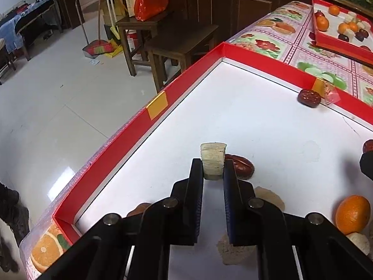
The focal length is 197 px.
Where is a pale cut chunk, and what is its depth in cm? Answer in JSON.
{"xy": [213, 160], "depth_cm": 11.7}
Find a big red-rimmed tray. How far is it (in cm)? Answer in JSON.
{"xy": [183, 86], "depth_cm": 19.9}
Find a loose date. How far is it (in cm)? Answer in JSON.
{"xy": [240, 165], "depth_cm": 14.5}
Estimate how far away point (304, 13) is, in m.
0.454
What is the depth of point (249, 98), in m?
0.214
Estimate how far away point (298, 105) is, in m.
0.211
